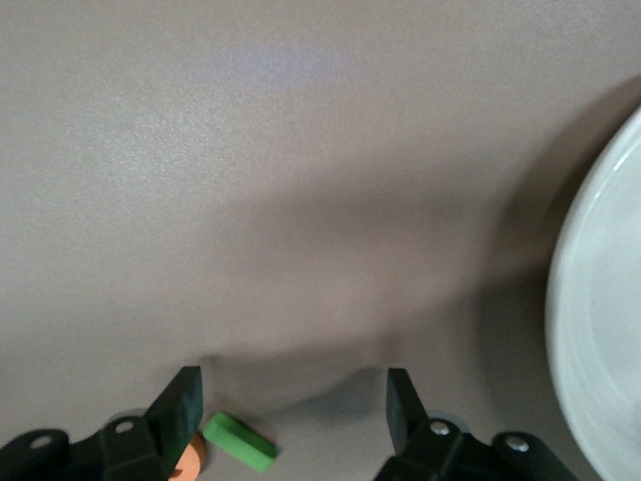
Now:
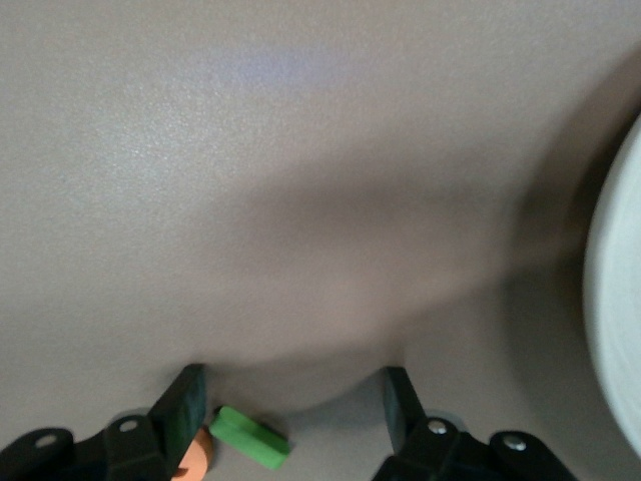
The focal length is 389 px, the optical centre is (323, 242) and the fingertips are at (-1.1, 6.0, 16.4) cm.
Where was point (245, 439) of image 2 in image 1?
[236, 443]
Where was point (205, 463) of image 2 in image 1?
[198, 465]
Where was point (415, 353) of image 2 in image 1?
[398, 355]
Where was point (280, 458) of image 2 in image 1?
[268, 461]
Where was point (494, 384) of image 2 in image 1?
[465, 386]
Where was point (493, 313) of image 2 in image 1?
[468, 318]
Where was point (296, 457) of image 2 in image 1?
[283, 460]
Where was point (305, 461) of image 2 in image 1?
[292, 464]
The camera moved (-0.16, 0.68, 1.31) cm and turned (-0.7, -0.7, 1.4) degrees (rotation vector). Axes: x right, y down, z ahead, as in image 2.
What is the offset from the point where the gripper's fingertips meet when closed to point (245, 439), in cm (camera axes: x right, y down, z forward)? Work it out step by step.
Match in image 1: (236, 443)
Lens distortion: small
Corrected for the turn = (236, 443) rotated by (0.7, 0.7, -1.4) degrees = (246, 438)
Disparity in x = 246 - 245 = 1 px, too small to triangulate
Estimated depth ≈ 14.7 cm
Right of the camera = (x - centre x) * depth / focal length = (245 - 323) * 14.7 / 389 = -2.9 cm
Down from the camera = (y - centre y) * depth / focal length = (439 - 242) * 14.7 / 389 = 7.4 cm
From the fingertips = (right, down, depth) - fingertips = (-2.9, 7.4, 14.7) - (-1.1, 6.0, 16.4) = (-1.8, 1.4, -1.7) cm
Between the fingers? maybe
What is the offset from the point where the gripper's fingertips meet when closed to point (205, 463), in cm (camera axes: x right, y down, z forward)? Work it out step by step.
Match in image 1: (198, 465)
Lens distortion: small
Corrected for the turn = (198, 465) rotated by (0.7, 0.7, -1.4) degrees = (209, 461)
Disparity in x = 209 - 205 = 4 px, too small to triangulate
Estimated depth ≈ 14.9 cm
Right of the camera = (x - centre x) * depth / focal length = (205 - 323) * 14.9 / 389 = -4.5 cm
Down from the camera = (y - centre y) * depth / focal length = (463 - 242) * 14.9 / 389 = 8.5 cm
From the fingertips = (right, down, depth) - fingertips = (-4.5, 8.5, 14.9) - (-1.1, 6.0, 16.4) = (-3.4, 2.5, -1.5) cm
Between the fingers? no
